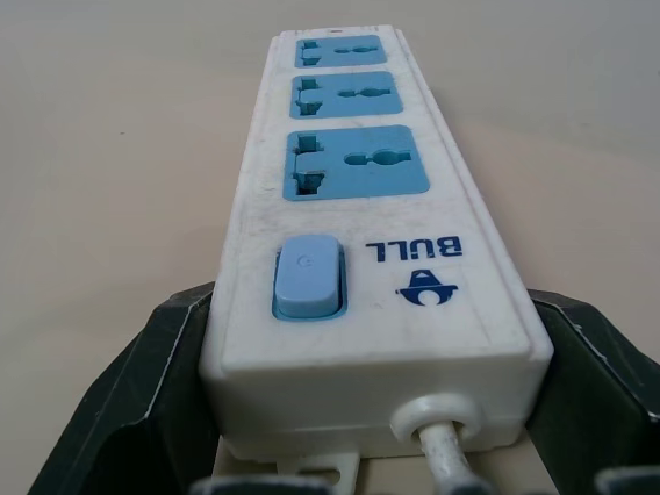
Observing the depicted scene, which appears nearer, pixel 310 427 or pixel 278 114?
pixel 310 427

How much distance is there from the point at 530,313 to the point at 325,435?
0.131 ft

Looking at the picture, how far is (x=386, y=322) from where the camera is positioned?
7.4 cm

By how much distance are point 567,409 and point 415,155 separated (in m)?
0.066

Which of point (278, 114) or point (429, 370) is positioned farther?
point (278, 114)

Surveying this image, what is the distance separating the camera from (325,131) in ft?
0.404

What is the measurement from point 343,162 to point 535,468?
0.251 ft

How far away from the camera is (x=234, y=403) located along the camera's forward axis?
0.073 meters

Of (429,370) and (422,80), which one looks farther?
(422,80)

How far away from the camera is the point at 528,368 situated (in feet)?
0.233

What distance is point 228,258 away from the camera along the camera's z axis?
0.287 feet

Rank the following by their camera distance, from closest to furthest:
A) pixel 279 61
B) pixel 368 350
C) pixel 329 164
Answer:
pixel 368 350, pixel 329 164, pixel 279 61

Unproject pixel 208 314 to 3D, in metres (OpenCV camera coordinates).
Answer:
(-0.021, 0.012, 0.080)

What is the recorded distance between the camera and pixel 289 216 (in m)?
0.095

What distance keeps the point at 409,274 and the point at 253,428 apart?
0.038 m

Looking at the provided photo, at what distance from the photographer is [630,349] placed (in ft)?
0.220

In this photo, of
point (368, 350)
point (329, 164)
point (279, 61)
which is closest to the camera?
point (368, 350)

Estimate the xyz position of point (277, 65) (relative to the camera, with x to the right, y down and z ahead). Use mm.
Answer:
(-19, -64, 163)

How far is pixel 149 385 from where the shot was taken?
6.2 centimetres

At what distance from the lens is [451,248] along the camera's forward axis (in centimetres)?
8.6

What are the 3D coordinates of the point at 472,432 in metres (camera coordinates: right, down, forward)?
(0.024, 0.031, 0.076)

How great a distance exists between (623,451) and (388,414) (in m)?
0.033

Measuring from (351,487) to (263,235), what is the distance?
5.0cm
